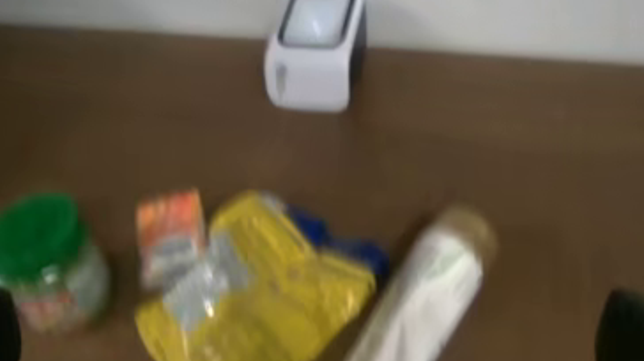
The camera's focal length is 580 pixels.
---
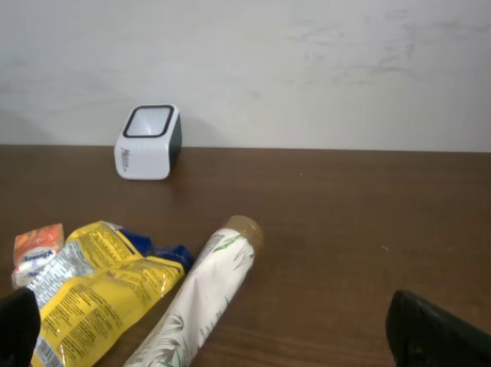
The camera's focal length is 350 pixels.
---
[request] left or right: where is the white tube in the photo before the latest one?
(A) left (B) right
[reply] B
